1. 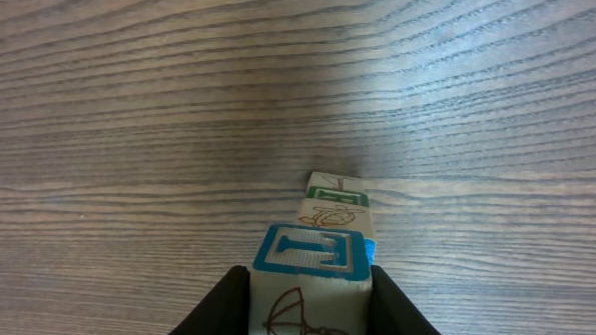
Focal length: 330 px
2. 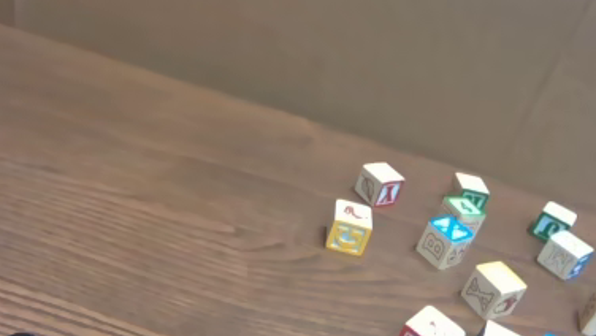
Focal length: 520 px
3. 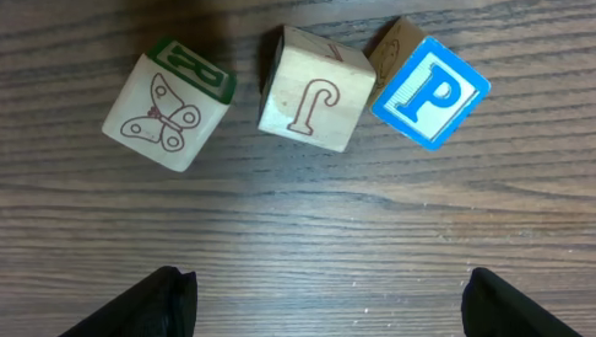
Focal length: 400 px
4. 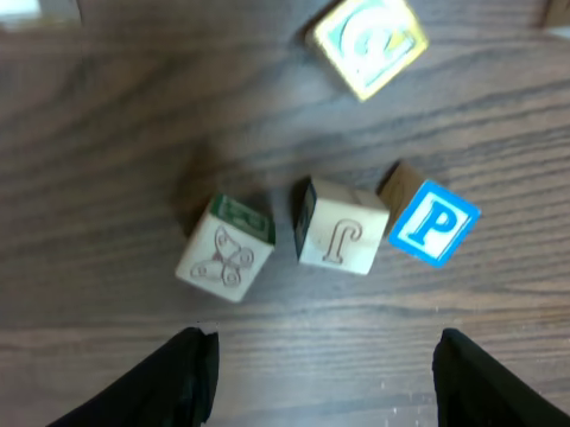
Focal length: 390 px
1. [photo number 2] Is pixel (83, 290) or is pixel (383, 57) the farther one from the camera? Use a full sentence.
When pixel (83, 290) and pixel (383, 57) are compared by camera distance, the farther is pixel (383, 57).
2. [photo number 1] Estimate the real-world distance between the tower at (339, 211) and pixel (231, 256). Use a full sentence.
distance from the tower at (339, 211) to pixel (231, 256) is roughly 0.113 metres
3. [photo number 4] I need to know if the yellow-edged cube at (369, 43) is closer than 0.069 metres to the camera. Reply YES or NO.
NO
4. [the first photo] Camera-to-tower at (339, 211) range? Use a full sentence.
The camera sees the tower at (339, 211) at a depth of 0.141 metres.
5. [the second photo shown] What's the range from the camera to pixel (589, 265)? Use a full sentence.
Along the camera's viewing axis, pixel (589, 265) is 0.499 metres out.
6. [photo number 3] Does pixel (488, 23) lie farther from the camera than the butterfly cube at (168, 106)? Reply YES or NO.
YES
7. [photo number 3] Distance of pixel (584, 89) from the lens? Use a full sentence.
The image puts pixel (584, 89) at a depth of 0.159 metres.
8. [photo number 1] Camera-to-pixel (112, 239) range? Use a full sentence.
The scene depth at pixel (112, 239) is 0.236 metres.
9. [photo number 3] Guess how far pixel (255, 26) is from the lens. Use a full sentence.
Seen from the camera, pixel (255, 26) lies at a depth of 0.142 metres.
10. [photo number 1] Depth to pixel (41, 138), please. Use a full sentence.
The estimated depth of pixel (41, 138) from the camera is 0.224 metres.
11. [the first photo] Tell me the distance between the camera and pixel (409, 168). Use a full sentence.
The depth of pixel (409, 168) is 0.191 metres.
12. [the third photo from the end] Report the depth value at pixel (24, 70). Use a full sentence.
Pixel (24, 70) lies at roughly 0.545 metres from the camera.
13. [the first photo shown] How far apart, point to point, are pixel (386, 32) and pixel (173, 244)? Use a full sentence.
The straight-line distance between pixel (386, 32) and pixel (173, 244) is 0.194 metres.
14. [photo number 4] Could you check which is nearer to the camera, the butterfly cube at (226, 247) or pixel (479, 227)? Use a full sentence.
Comparing how far the butterfly cube at (226, 247) and pixel (479, 227) are from the camera, the nearer is the butterfly cube at (226, 247).
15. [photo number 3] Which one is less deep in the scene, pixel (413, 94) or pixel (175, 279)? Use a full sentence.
When pixel (413, 94) and pixel (175, 279) are compared by distance to the camera, the closer is pixel (175, 279).
